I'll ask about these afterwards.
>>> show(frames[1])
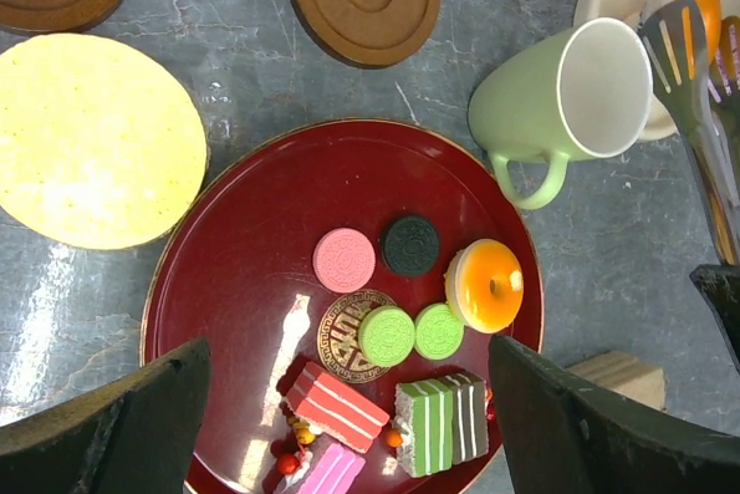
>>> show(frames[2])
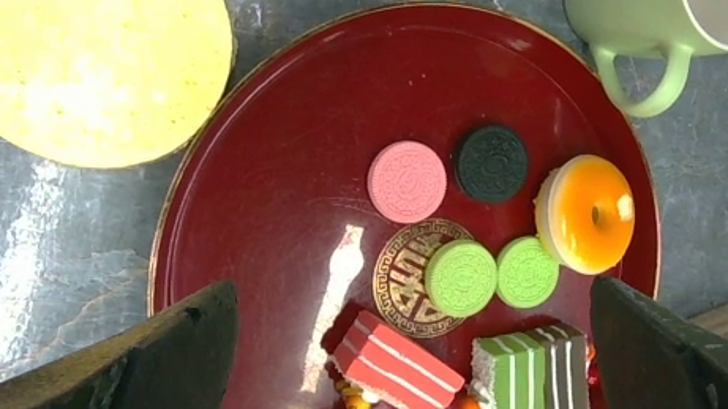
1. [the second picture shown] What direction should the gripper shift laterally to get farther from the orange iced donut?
left
